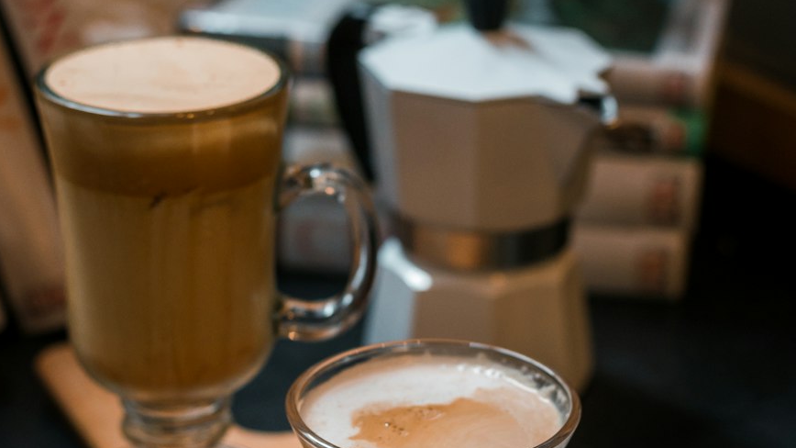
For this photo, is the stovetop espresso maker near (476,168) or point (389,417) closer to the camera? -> point (389,417)
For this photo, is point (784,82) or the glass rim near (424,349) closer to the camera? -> the glass rim near (424,349)
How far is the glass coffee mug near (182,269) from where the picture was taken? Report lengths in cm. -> about 65.1 cm
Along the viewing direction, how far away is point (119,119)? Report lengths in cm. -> about 62.8 cm
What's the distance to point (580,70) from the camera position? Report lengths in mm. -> about 730 mm
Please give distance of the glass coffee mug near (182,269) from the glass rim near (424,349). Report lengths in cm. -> about 7.8 cm
